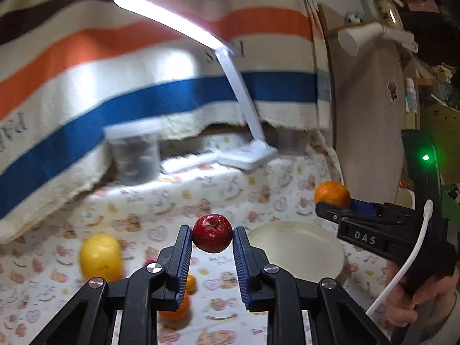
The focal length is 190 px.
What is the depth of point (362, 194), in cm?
36.9
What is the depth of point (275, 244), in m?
0.345
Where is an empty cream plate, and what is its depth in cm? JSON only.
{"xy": [296, 252], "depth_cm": 31.6}
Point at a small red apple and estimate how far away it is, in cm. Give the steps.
Position in the image: (212, 233)
Endpoints: (212, 213), (212, 253)
Apparent size = 253 - 213 = 40 px
Actual size ≈ 2.6 cm
Depth = focal length × actual size / apparent size = 190 × 2.6 / 40 = 12.3 cm
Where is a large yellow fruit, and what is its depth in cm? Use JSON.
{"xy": [101, 257], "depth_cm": 24.1}
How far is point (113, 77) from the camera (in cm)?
29.6
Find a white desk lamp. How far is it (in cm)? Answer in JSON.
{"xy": [243, 106], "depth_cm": 36.7}
